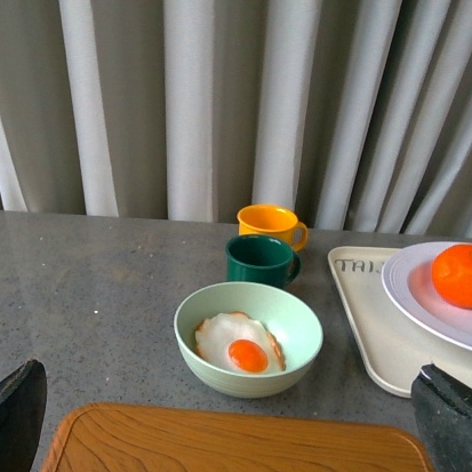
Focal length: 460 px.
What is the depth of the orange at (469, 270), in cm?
51.8
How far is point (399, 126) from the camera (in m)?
0.593
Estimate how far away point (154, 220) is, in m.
0.728
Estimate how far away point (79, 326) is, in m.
0.493
